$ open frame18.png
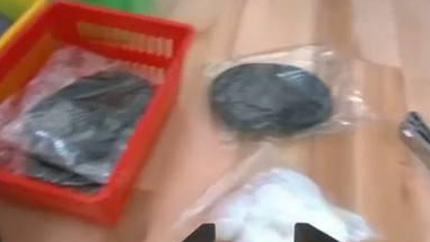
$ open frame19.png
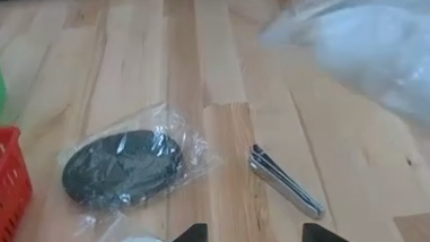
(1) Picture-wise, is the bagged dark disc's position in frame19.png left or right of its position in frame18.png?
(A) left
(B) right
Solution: A
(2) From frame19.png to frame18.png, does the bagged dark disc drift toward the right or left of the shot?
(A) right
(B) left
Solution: A
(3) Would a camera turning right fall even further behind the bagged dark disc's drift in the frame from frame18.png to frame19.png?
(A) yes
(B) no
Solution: A
